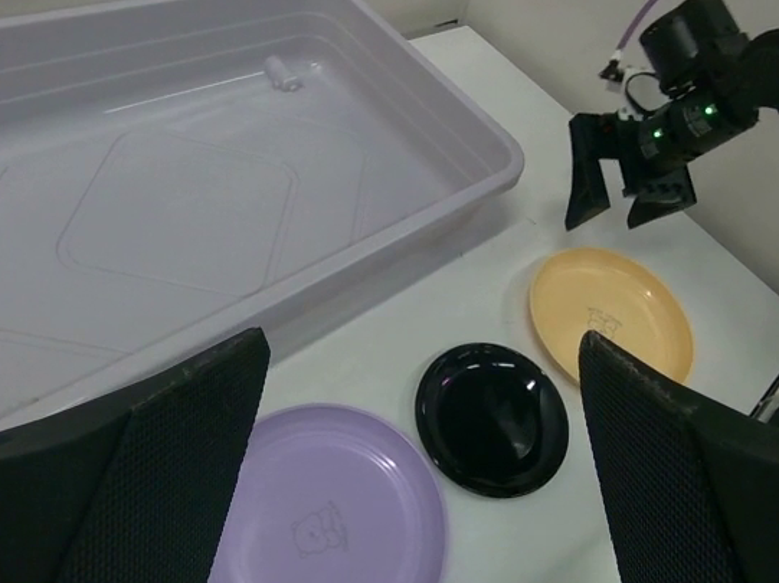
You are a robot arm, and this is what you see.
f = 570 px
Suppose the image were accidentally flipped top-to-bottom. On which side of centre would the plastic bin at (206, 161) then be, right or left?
Left.
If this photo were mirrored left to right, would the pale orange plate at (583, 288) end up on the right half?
No.
